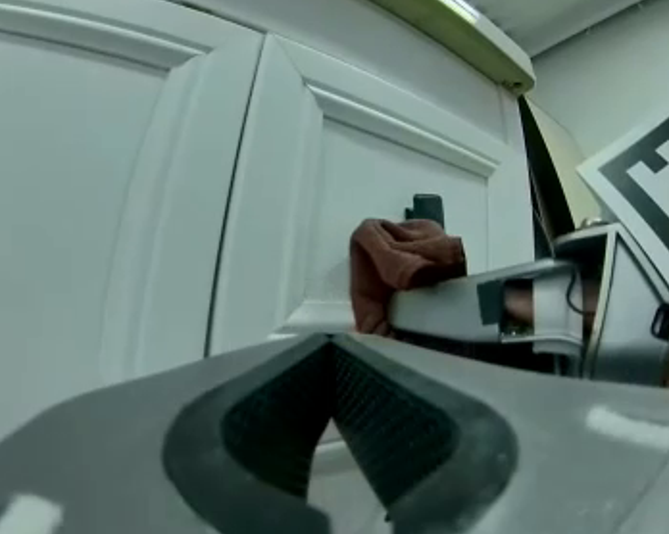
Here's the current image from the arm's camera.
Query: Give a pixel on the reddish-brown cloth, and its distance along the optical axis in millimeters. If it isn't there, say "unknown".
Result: 400,264, 149 mm
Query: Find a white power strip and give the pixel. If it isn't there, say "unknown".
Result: unknown
